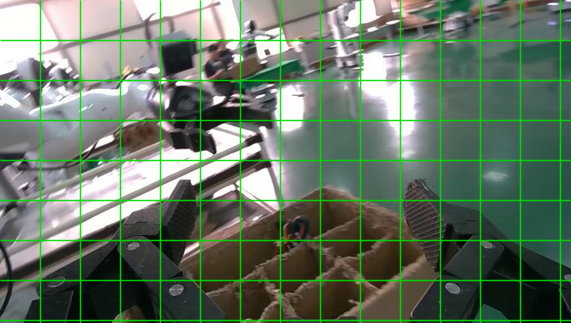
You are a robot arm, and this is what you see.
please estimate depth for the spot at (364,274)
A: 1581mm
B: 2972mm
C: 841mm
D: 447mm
D
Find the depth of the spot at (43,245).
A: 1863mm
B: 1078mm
B
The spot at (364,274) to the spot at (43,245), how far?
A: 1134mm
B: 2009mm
A
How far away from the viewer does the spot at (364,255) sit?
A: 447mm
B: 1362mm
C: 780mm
A
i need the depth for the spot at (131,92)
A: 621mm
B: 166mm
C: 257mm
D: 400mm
A
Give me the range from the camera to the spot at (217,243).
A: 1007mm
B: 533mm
B
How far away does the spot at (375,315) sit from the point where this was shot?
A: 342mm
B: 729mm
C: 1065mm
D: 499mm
A
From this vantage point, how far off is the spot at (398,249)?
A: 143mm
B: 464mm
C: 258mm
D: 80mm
B
